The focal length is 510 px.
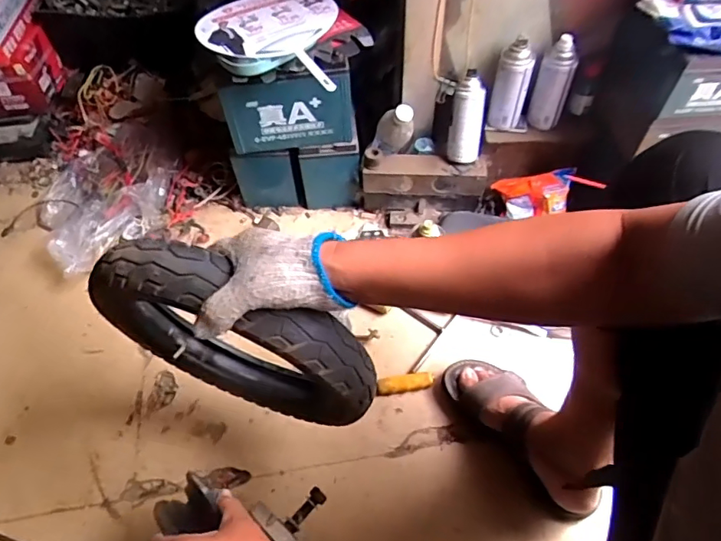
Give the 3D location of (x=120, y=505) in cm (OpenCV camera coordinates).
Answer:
(-36.8, 36.0, 77.9)

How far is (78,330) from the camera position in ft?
3.175

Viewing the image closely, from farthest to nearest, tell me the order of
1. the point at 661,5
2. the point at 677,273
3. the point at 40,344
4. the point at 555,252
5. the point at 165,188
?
the point at 165,188 → the point at 40,344 → the point at 661,5 → the point at 555,252 → the point at 677,273

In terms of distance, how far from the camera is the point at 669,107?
796 mm

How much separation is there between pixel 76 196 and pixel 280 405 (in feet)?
2.477

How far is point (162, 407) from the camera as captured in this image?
0.872 m

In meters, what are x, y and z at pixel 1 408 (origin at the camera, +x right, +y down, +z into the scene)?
(-0.621, 0.238, 0.879)

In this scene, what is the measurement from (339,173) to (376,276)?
0.806 metres

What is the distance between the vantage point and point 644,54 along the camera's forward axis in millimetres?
893

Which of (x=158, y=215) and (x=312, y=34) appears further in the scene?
(x=158, y=215)

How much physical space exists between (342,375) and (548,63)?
2.359 feet

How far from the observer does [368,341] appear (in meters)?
0.907

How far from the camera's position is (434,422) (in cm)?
83.9

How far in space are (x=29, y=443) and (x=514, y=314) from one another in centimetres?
83.0

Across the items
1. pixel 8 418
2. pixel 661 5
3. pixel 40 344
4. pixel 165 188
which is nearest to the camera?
pixel 661 5

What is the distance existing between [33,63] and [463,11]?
94.0cm

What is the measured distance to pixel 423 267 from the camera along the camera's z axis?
42.0 centimetres

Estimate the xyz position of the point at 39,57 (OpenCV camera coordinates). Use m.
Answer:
(-0.729, -0.483, 1.153)

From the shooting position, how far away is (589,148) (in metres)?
0.973

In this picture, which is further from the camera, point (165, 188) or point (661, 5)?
point (165, 188)

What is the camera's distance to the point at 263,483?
790 mm

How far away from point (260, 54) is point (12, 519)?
0.805 meters

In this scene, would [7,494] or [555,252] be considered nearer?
[555,252]
